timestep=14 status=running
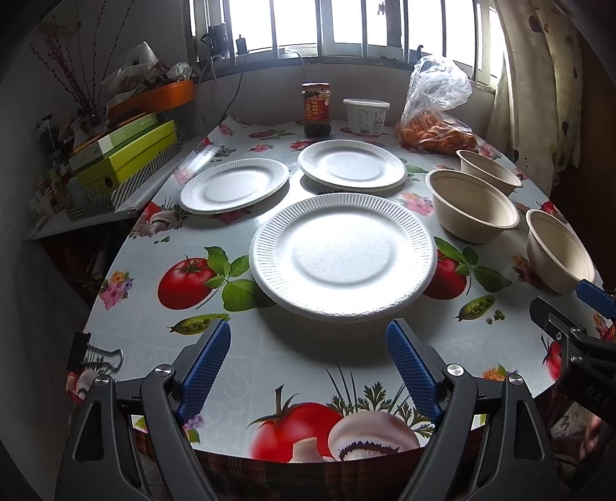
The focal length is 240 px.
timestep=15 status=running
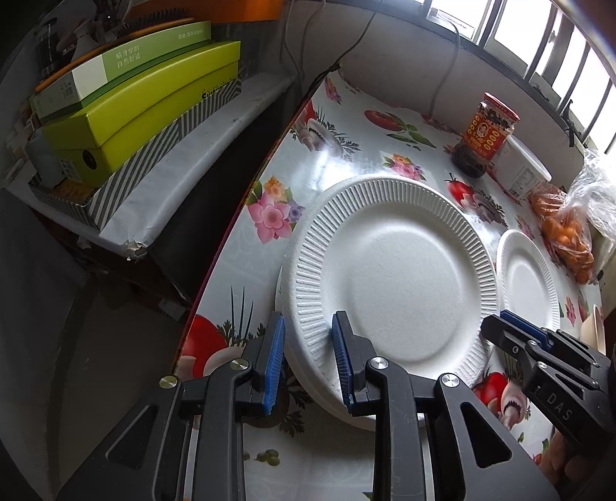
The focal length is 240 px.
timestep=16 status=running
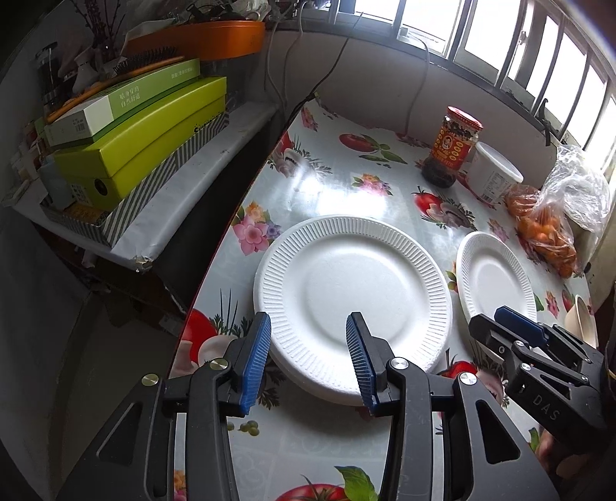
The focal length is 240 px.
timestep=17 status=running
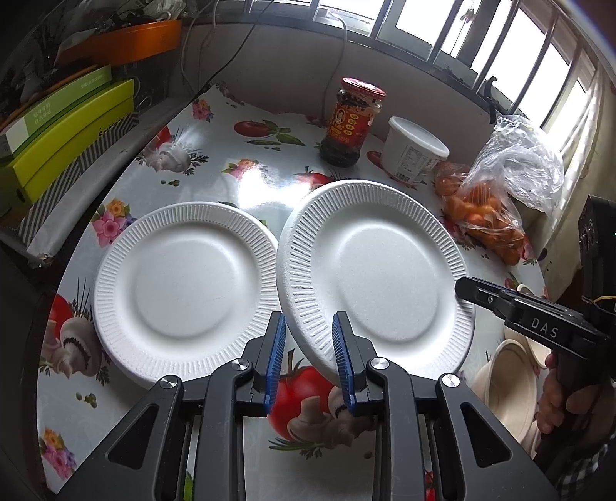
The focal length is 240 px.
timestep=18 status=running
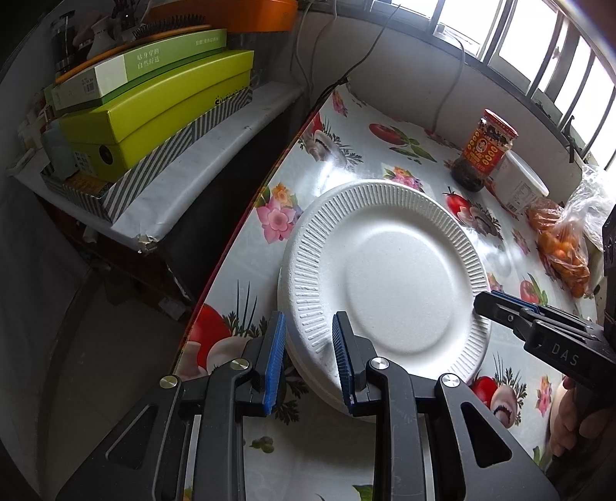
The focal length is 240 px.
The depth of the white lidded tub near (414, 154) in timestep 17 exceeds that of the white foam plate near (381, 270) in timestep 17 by 15.5 centimeters.
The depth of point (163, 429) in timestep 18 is 4.4 centimeters.
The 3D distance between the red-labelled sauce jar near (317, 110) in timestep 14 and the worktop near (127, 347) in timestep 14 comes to 56.1 centimeters.
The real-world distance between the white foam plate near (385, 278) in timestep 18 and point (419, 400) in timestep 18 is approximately 10.7 centimeters.
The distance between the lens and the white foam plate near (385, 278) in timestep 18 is 16.3 centimeters.
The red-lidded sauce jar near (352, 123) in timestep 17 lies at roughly 28.9 centimeters from the camera.
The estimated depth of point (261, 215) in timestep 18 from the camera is 18.3 centimeters.
